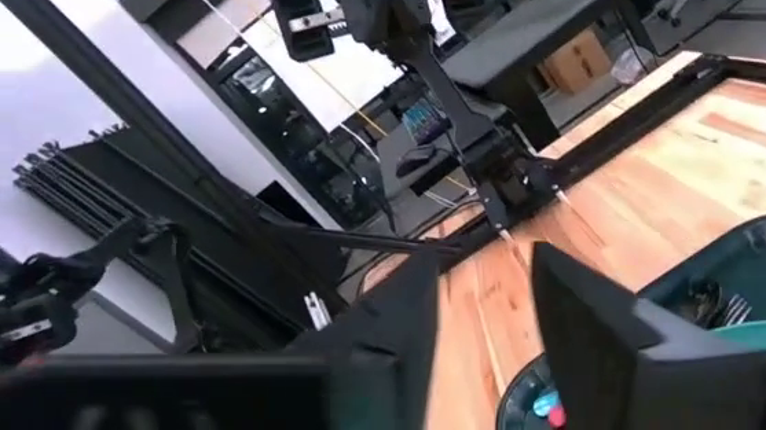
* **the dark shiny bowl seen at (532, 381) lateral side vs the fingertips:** right
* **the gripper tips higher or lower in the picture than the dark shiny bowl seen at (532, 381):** higher
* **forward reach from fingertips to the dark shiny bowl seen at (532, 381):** 242 mm
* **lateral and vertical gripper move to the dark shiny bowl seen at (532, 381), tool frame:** right by 71 mm, then down by 278 mm
